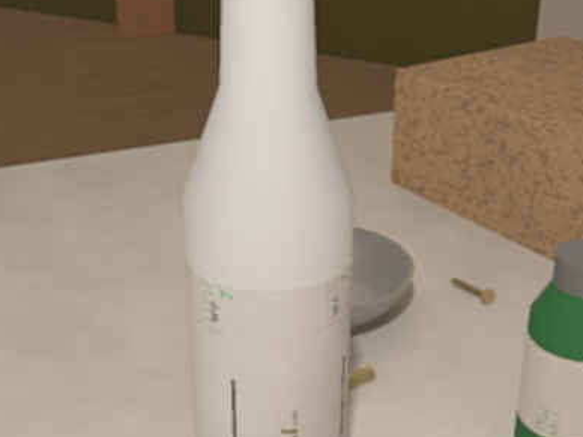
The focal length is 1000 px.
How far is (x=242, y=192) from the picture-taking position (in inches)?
12.91

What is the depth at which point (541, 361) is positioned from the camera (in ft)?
1.354

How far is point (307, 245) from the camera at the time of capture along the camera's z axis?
0.334 m

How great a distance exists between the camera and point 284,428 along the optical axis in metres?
0.362

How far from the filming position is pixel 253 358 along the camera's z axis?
349 millimetres

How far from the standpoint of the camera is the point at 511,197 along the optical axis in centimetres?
62.4

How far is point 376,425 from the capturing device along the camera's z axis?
0.457 m
